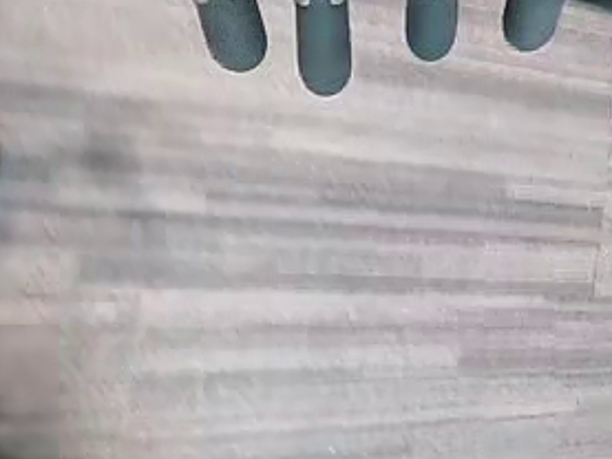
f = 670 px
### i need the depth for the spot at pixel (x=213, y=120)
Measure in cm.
55.3 centimetres

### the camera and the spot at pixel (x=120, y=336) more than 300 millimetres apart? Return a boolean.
true

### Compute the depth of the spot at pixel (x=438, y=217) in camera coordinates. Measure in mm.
631 millimetres

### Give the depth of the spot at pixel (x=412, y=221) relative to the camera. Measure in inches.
24.6 inches

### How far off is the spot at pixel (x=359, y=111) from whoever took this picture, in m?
0.590 metres

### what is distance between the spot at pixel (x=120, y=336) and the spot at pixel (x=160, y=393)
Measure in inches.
2.4 inches

